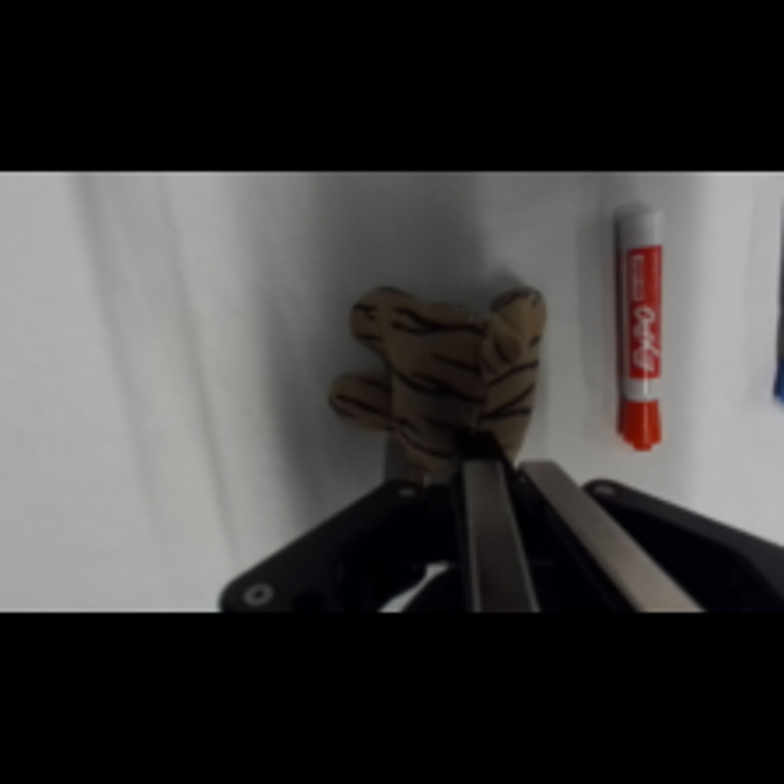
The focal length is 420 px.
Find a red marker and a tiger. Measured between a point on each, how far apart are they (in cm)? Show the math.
Red marker: pixel (642, 232), depth ≈ 20.7 cm
Tiger: pixel (449, 372), depth ≈ 16.6 cm
Gap in the image plane ≈ 12.3 cm
Depth gap = 20.7 − 16.6 = 4.1 cm
Distance = √(gap in the image plane² + depth gap²) = √(12.3² + 4.1²) = 13.0 cm
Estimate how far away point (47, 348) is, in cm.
21.2
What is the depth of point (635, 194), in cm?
21.4
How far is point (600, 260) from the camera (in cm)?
22.0
